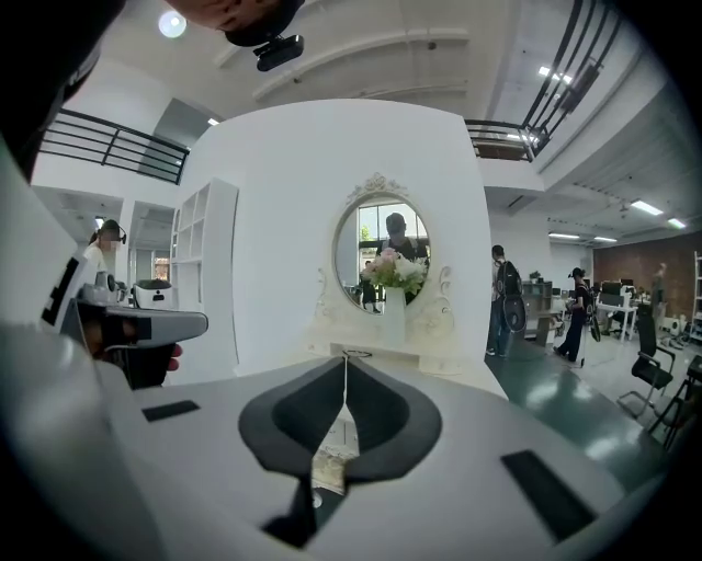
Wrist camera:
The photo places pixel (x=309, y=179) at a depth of 872 mm.
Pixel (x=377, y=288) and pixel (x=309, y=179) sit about 734 mm from each other.
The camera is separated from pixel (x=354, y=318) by 776 mm.
